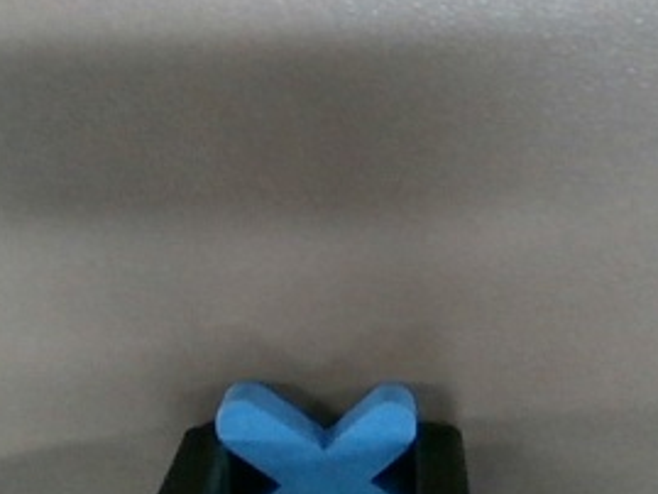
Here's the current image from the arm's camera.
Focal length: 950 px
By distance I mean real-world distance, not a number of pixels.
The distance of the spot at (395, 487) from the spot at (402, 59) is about 66mm.
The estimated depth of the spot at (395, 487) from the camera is 151mm.
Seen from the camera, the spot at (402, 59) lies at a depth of 144mm.
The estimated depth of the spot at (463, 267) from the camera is 151mm.
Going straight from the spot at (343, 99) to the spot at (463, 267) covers 33mm.
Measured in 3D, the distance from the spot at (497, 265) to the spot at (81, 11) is 76mm.
